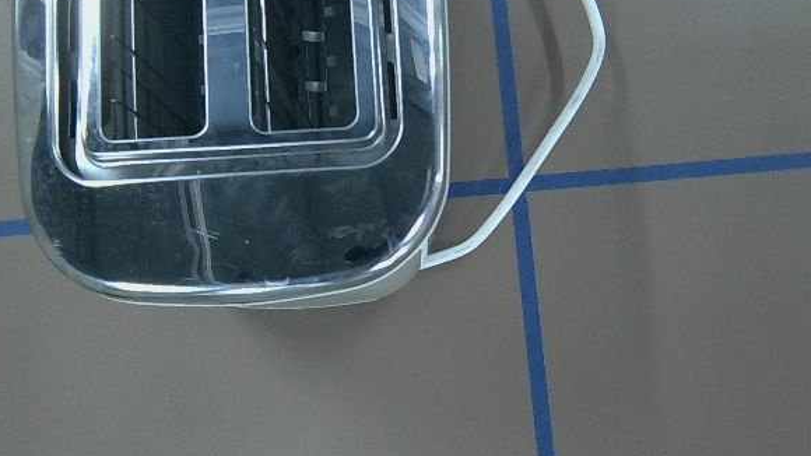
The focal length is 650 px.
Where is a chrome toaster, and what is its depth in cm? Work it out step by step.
Pixel: (230, 94)
Opposite edges: (16, 109), (448, 109)
Size in pixels = 448 − 16 = 432 px
True size ≈ 15.1 cm
Distance = focal length × true size / size in pixels = 650 × 15.1 / 432 = 22.7 cm
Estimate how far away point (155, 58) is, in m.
0.284
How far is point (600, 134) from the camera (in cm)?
41.0
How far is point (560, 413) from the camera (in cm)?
39.4
